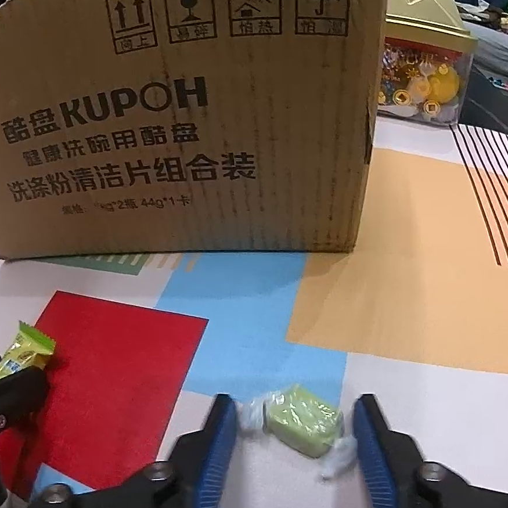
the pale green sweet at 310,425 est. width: 0.03m.
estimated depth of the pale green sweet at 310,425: 0.11m.
